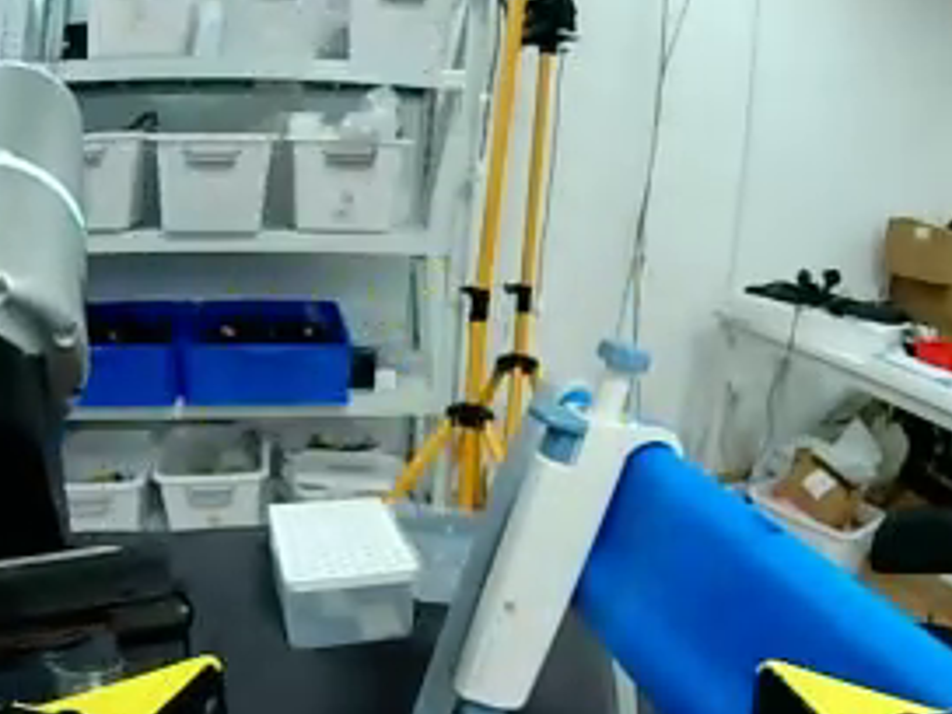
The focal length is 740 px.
| width of the white box @ <344, 558> in scene | 0.11 m |
| the white box @ <344, 558> z distance from camera | 0.56 m |
